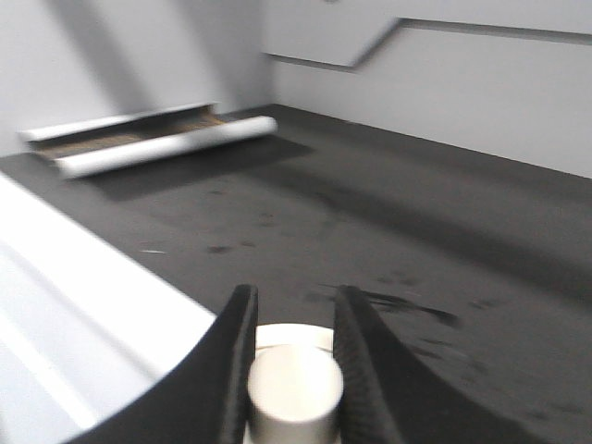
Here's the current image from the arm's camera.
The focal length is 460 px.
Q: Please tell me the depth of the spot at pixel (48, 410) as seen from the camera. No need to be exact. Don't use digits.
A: Fifty-seven centimetres
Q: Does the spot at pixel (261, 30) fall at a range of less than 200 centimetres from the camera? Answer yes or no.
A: Yes
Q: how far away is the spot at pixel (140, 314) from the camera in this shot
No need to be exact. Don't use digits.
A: Forty centimetres
